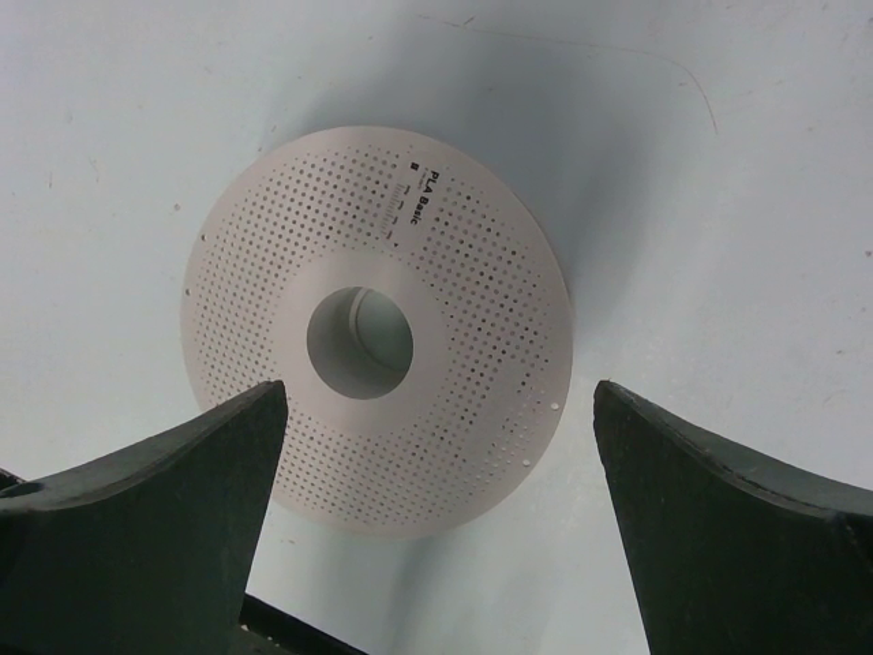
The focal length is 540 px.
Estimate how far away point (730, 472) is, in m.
0.083
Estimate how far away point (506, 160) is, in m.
0.287
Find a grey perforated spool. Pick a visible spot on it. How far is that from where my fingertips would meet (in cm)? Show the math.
Where the fingertips would meet: pixel (438, 391), depth ≈ 14.9 cm
Grey perforated spool: pixel (347, 210), depth ≈ 24.3 cm
Ahead = object depth - fingertip depth = 24.3 - 14.9 = 9.4 cm
Right of the fingertips ≈ -4.2 cm
Down from the fingertips ≈ -7.2 cm
Total distance = sqrt(ahead^2 + right^2 + down^2) = sqrt(9.4^2 + (-4.2)^2 + (-7.2)^2) = 12.6 cm
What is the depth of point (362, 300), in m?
0.318
